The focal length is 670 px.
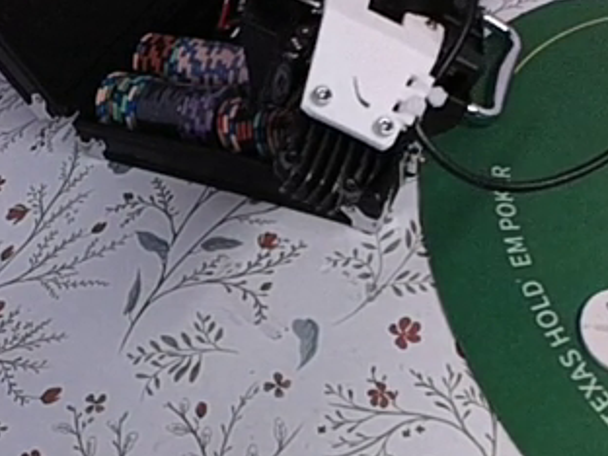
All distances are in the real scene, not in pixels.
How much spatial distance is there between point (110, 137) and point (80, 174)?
3.9cm

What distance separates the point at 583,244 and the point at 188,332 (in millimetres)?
218

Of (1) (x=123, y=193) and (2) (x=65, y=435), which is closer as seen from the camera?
(2) (x=65, y=435)

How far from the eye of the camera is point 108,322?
0.344m

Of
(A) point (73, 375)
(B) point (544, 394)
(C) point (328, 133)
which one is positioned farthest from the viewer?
(A) point (73, 375)

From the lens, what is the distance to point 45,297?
0.359 meters

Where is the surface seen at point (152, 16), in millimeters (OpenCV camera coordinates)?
(-105, -155, 458)

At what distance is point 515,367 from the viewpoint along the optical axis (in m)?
0.305

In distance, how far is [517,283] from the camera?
333 mm

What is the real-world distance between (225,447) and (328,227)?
13.6 centimetres

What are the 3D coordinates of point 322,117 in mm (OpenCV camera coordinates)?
(7, -40, 239)

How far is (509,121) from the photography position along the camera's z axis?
40.6cm

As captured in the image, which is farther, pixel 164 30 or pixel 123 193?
pixel 164 30

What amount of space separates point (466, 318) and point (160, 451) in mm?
163

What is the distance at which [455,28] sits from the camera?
0.284 meters

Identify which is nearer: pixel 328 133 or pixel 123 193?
pixel 328 133

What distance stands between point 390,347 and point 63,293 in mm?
185

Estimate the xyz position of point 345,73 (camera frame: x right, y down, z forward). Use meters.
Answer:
(0.016, -0.058, 0.247)

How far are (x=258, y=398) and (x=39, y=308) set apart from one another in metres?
0.141

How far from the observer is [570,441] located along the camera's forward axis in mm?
279

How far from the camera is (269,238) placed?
368 mm

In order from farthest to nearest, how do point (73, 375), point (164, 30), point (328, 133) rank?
point (164, 30)
point (73, 375)
point (328, 133)

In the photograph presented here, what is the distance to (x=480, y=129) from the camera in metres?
0.403
